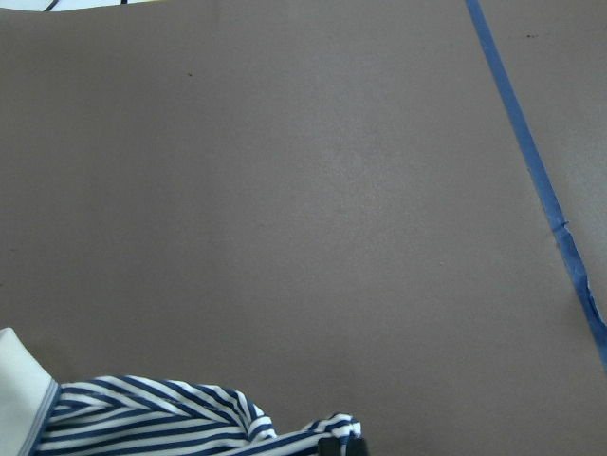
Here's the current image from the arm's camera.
1. what depth is pixel [592, 433] at
A rough figure will do.
22 cm
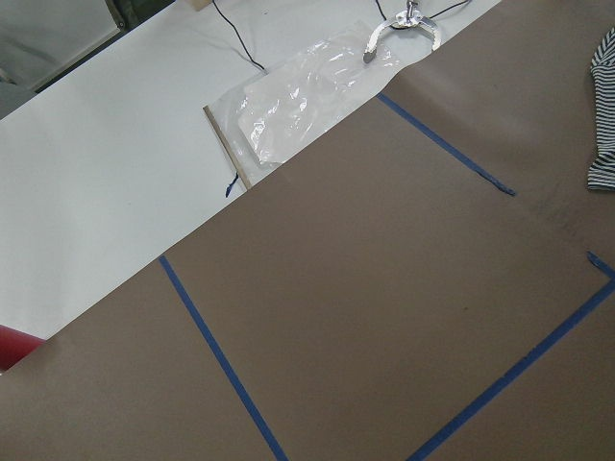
2. what depth is pixel [510, 199] at
A rough figure will do.
55 cm
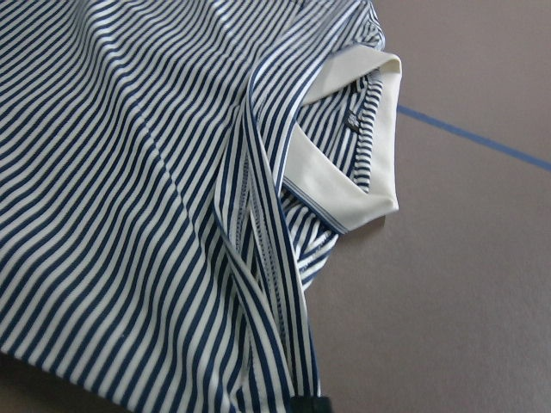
3. what depth is pixel [210, 174] at
A rough figure will do.
24 cm
